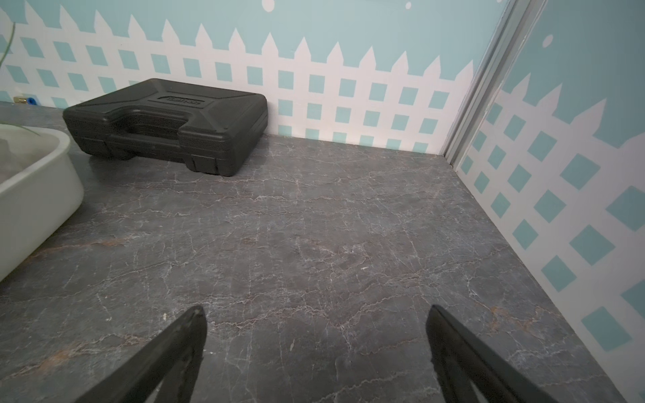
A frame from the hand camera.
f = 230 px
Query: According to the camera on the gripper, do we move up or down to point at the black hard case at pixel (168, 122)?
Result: up
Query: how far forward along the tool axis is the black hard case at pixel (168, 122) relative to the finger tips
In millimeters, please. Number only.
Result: 271
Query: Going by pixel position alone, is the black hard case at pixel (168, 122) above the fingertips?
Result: yes
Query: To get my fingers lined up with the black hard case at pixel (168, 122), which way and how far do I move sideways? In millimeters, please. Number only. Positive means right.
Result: -218
